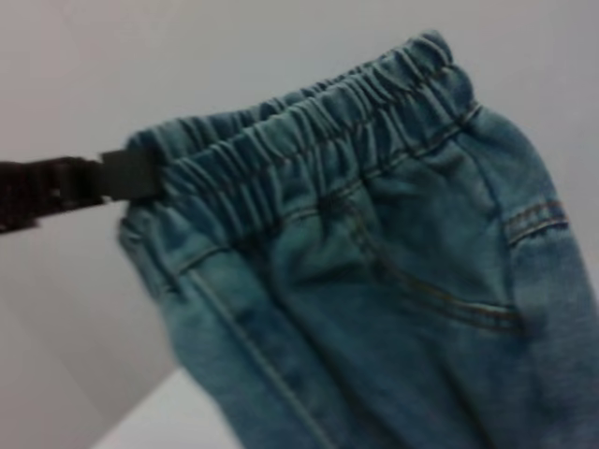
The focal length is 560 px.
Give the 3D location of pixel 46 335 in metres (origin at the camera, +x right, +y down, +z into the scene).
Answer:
(-0.402, 0.170, 0.888)

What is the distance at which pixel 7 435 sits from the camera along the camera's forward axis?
31.57 inches

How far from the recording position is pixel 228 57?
1.603ft

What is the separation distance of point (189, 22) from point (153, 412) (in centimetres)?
45.3

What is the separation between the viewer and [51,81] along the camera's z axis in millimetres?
585

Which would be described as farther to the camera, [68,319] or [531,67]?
[68,319]

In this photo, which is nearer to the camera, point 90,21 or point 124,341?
point 90,21

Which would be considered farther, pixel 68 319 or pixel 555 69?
pixel 68 319

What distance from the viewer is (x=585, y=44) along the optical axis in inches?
14.69

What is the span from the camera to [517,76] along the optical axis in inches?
15.82

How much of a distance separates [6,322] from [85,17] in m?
0.505

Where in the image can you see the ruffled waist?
(309,121)

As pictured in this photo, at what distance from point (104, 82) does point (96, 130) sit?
0.064m

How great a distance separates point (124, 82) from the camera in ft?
1.783

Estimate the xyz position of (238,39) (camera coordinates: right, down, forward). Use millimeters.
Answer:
(-56, -156, 477)

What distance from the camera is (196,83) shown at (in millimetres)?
515

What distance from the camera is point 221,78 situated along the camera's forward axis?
19.79 inches

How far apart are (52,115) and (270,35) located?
291 millimetres
